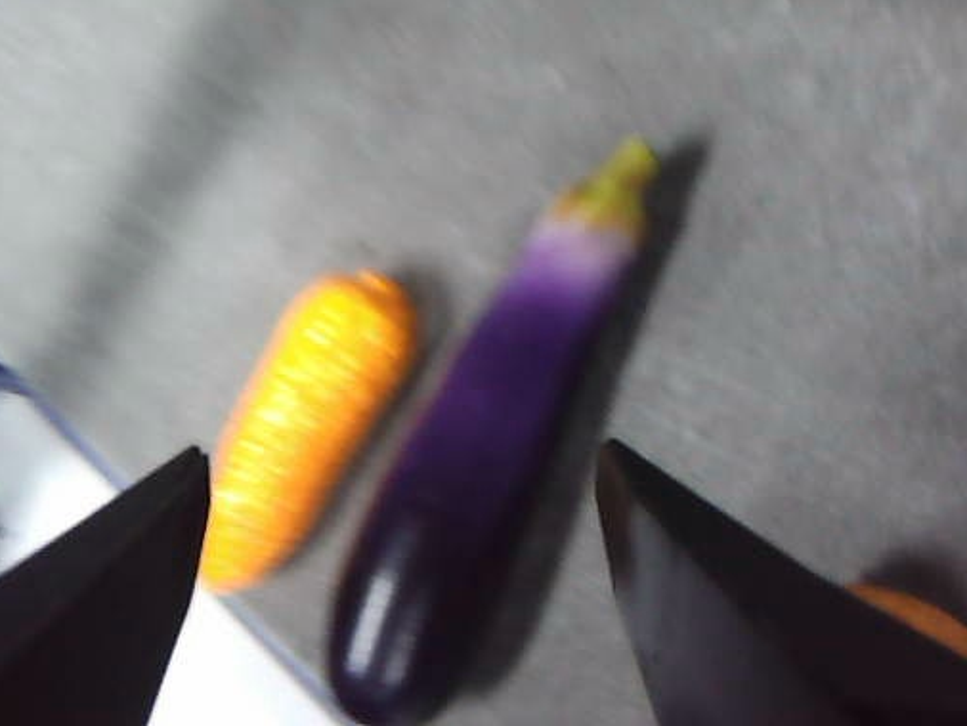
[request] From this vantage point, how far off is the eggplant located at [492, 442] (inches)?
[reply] The depth is 10.1 inches.
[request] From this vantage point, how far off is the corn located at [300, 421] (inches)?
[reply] The depth is 12.5 inches.
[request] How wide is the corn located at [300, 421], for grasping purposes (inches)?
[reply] 1.9 inches or so.
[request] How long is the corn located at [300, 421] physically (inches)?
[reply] It comes to about 5.4 inches.
